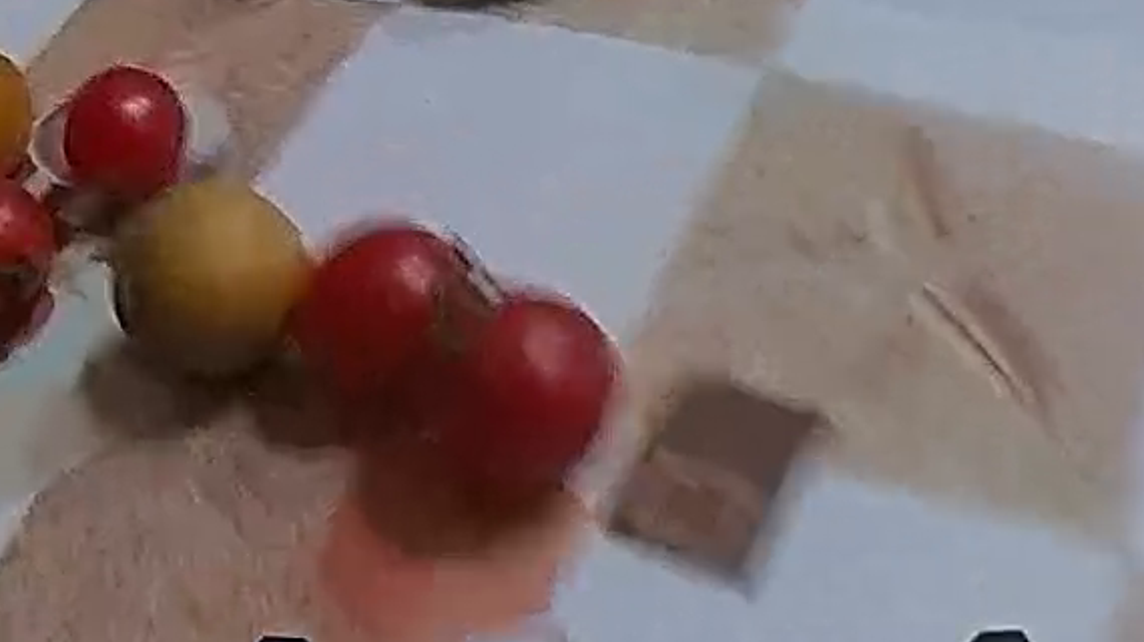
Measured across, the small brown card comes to 18 millimeters.
